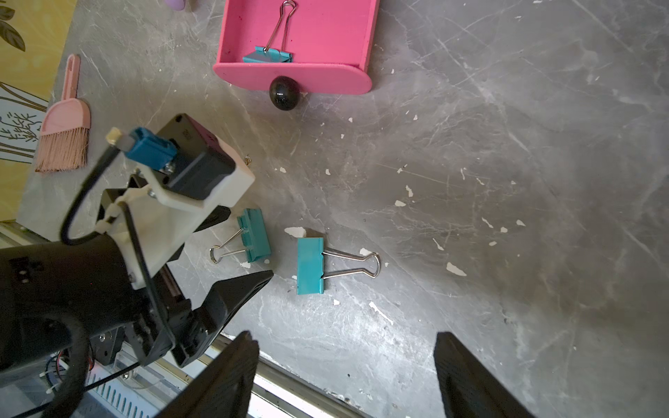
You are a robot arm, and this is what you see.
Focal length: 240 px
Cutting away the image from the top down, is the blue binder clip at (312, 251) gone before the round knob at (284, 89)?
no
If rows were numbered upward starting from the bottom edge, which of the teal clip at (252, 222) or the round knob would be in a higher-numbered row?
the round knob
